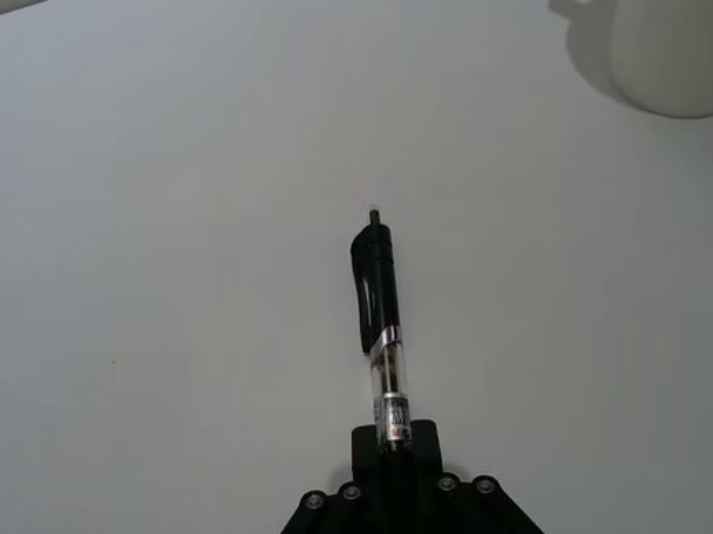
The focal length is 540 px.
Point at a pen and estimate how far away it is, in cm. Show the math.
Pixel: (372, 246)
Edges: (360, 333), (400, 329)
Span in pixels = sqrt((400 - 360)^2 + (333 - 329)^2) = 40 px
Physical span: about 1.4 cm
Depth = focal length * physical span / span in pixels = 540 * 1.4 / 40 = 18.9 cm
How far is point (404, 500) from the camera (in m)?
0.151
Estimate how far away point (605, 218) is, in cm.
21.7
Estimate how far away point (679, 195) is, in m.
0.221
